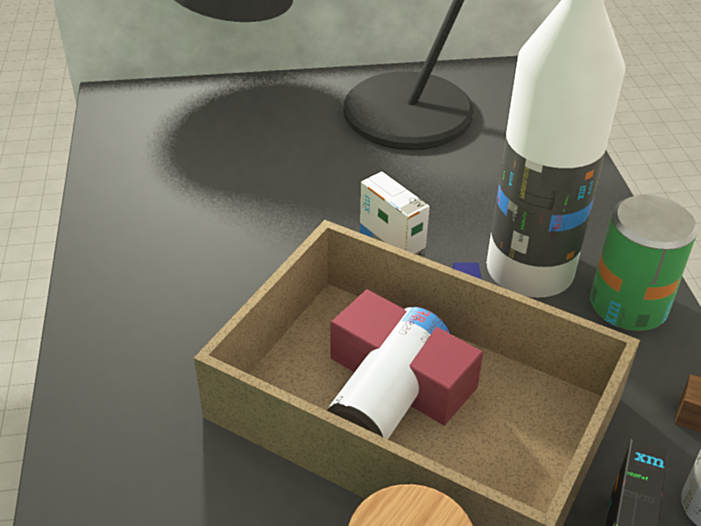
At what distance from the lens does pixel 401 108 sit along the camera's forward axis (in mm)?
1093

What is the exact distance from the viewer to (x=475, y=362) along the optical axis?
751 millimetres

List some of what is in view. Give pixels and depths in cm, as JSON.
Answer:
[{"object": "can", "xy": [387, 376], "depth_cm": 72.9}]

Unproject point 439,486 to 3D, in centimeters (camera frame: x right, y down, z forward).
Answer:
(6.4, 15.9, 64.6)

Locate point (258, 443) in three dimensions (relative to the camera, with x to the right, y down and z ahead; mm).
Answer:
(-75, 148, 743)

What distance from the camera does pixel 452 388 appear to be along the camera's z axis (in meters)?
0.731

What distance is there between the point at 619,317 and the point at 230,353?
0.361m

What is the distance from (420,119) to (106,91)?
1.317 feet

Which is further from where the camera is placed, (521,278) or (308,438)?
(521,278)

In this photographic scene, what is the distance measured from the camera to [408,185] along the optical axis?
3.311ft

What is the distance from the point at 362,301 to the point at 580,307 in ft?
0.731

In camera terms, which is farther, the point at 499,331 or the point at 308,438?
the point at 499,331

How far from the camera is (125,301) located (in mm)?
868

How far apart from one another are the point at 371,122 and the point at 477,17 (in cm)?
23.7

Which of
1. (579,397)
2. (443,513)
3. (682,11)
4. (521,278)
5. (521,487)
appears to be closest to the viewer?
(443,513)

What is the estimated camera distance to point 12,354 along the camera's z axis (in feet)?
5.315

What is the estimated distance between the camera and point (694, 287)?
5.822 ft

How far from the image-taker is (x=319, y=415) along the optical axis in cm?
67.4
